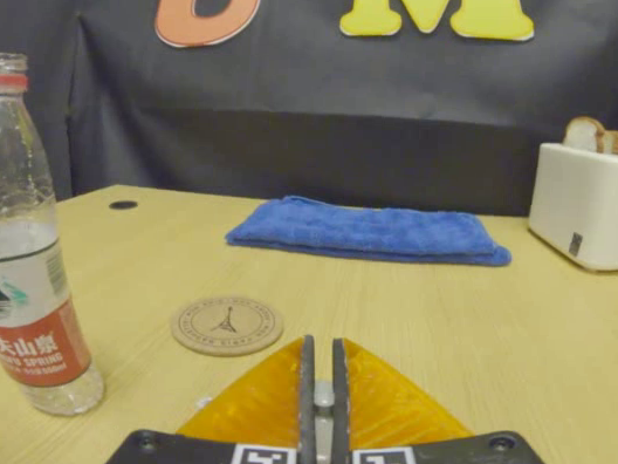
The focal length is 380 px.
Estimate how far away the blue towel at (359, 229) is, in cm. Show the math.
Real size ≈ 35.4 cm
Edges: (245, 219), (496, 243)
Apparent size = √((496 - 245)² + (243 - 219)²) = 252 px
Distance from the camera = focal length · real size / apparent size = 380 · 35.4 / 252 = 53.4 cm
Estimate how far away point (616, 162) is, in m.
0.36
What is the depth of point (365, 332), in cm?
29.7
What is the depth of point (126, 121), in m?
0.83
